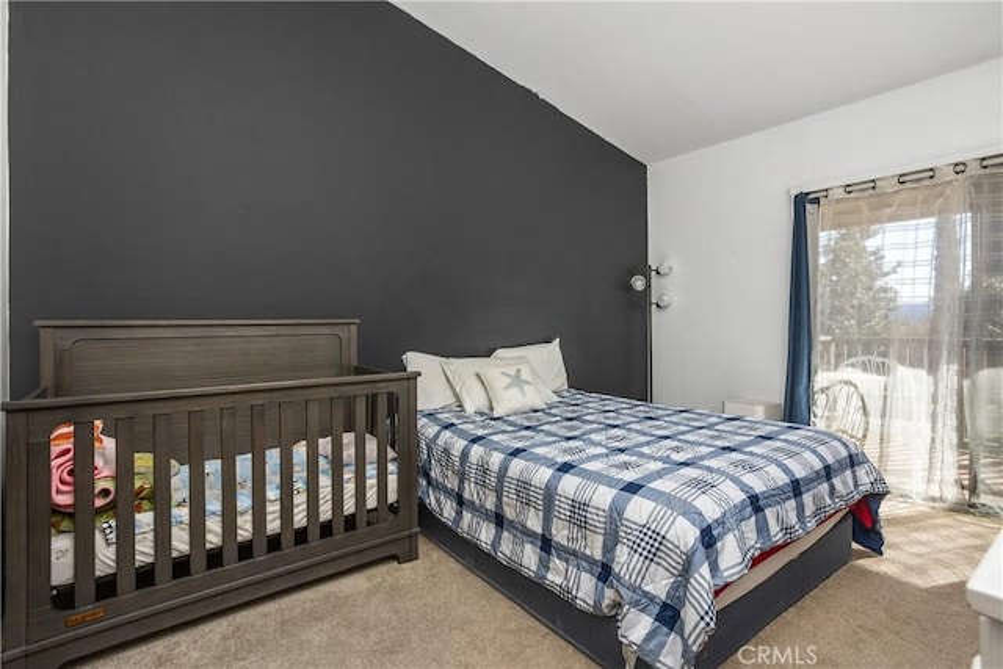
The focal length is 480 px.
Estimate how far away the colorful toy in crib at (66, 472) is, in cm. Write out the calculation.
Edge pixels: (97, 419), (97, 510)
True span ≈ 29.9 cm
Apparent span = 510 - 419 = 91 px
Distance from the camera = focal length · true span / apparent span = 480 · 29.9 / 91 = 157.7 cm
